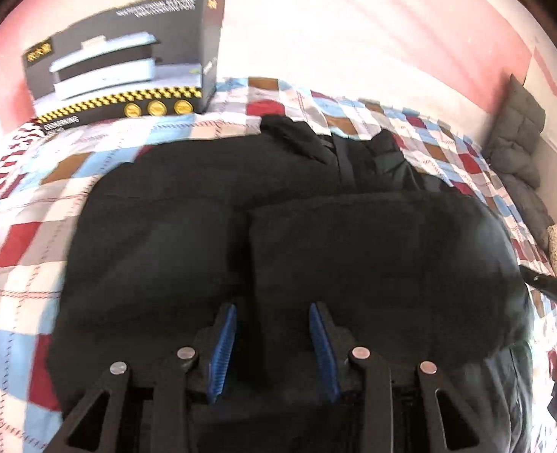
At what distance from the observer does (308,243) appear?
0.442ft

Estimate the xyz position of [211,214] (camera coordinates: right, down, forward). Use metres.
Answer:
(-0.041, -0.008, 0.141)

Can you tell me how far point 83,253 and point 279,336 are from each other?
136 mm

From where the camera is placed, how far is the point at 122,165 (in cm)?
16.5

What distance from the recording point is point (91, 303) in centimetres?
10.0

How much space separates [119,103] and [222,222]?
40.5cm

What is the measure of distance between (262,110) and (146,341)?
41.6 centimetres

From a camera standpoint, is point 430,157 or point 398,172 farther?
point 430,157

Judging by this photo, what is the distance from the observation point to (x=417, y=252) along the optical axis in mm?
137

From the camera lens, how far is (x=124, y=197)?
0.14 metres

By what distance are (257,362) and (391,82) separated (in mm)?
735

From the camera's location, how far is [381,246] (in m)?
0.14

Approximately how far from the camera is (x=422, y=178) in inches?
10.82

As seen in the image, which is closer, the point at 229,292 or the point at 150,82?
the point at 229,292

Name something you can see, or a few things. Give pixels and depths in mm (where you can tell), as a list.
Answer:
- grey padded cushion [519, 138]
- large black garment [273, 222]: 142 mm
- dark appliance box [121, 59]

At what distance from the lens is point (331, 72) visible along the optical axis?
51.7 cm

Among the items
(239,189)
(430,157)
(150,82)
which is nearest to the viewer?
(239,189)

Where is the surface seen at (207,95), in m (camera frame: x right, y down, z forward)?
(-0.134, -0.257, 0.386)
